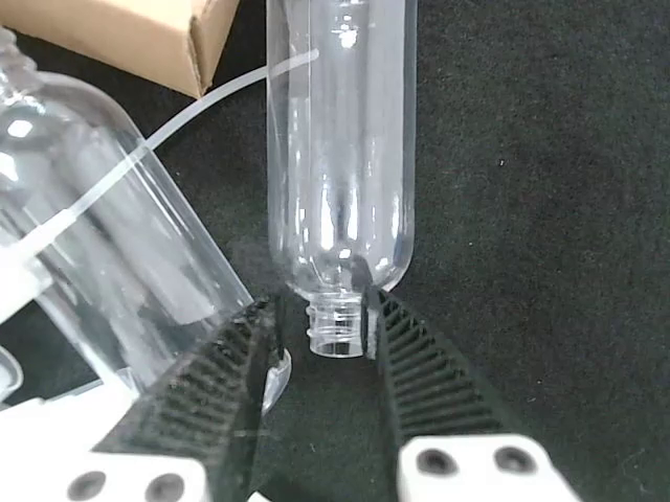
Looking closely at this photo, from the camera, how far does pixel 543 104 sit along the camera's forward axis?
17.1 cm

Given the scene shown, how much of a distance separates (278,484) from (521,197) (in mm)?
129

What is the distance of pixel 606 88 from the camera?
17.5cm

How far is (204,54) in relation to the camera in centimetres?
13.4

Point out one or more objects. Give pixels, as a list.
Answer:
- clear plastic bottle (340, 137)

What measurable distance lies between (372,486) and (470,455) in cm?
9.8

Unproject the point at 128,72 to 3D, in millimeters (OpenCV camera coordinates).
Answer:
(-65, -56, 155)

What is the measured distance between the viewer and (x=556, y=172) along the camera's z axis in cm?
17.2

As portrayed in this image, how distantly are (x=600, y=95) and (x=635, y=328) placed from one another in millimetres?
88

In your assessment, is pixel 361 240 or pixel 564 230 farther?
pixel 564 230

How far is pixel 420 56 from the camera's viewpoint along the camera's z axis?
0.164 metres

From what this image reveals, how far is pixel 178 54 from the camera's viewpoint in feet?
0.416

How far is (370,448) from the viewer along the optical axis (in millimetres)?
162

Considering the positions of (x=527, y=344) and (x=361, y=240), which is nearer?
(x=361, y=240)

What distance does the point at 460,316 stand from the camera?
6.57 inches

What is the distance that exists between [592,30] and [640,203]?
0.066 m

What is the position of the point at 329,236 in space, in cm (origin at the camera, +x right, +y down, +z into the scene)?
(0.0, -0.2, 13.0)
